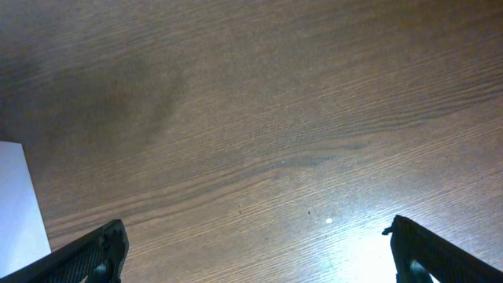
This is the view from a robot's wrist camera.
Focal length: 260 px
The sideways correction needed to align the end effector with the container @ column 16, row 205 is twenty centimetres to the left.
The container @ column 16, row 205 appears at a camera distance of twenty-two centimetres.
